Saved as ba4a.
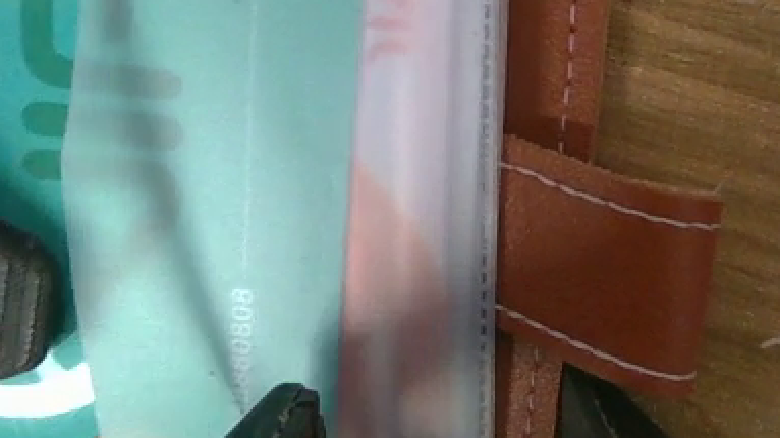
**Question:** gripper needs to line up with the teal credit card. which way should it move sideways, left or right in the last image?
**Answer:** left

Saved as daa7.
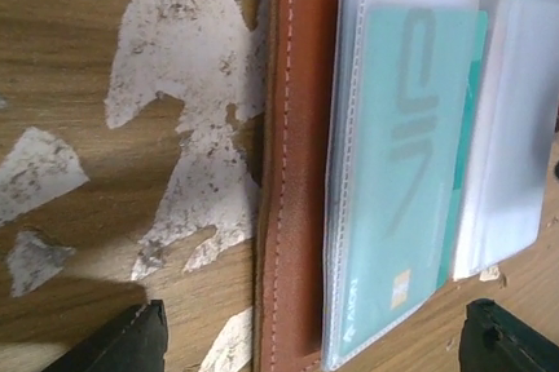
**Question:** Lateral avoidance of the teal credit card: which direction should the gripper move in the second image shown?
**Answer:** left

